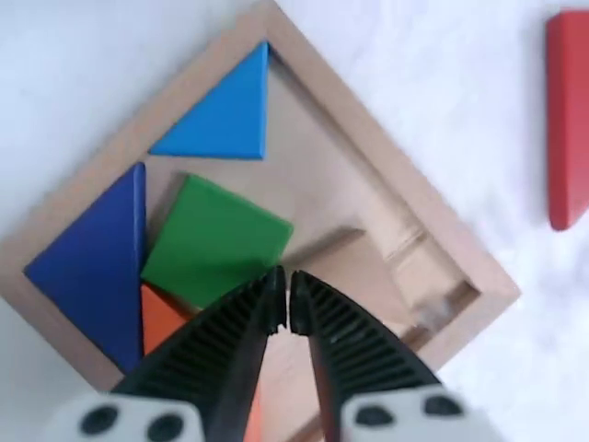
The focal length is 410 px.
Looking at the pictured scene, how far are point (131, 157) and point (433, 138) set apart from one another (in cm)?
9.5

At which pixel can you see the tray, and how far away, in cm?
(368, 121), 13.2 cm

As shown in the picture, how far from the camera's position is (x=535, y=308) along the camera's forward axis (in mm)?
144

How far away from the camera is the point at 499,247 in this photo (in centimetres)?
14.0

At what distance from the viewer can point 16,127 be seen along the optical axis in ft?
0.41

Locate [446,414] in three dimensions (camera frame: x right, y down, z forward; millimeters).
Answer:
(25, 34, 73)

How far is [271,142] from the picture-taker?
13.1 centimetres

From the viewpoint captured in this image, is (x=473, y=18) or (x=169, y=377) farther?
(x=473, y=18)

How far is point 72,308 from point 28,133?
0.181 ft

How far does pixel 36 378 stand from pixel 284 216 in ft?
0.31

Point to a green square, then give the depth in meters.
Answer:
[216, 239], 0.129 meters

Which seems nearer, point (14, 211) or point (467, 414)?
point (467, 414)

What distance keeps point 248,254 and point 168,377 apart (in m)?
0.05

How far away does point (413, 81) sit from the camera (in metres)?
0.13

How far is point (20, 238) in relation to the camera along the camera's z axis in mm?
126

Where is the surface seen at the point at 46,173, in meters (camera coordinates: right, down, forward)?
(-0.079, -0.015, 0.128)

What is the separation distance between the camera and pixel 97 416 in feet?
0.23

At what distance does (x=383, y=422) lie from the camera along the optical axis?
7.3 centimetres

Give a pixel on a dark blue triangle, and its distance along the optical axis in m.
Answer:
(93,262), 0.127 m

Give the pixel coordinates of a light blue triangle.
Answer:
[225,114]

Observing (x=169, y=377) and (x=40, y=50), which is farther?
(x=40, y=50)
